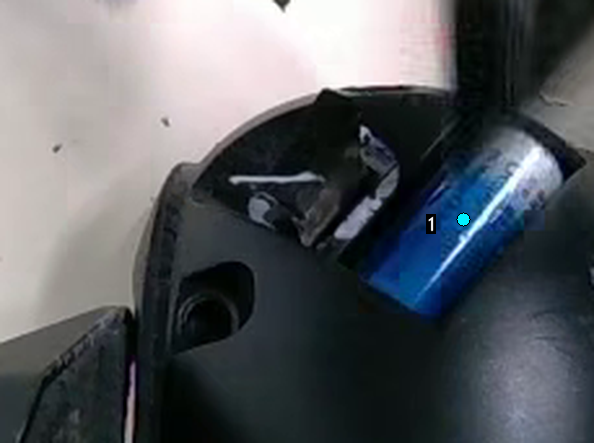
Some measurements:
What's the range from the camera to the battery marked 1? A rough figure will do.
Approximately 10cm.

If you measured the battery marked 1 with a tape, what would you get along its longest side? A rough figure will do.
Estimated 2cm.

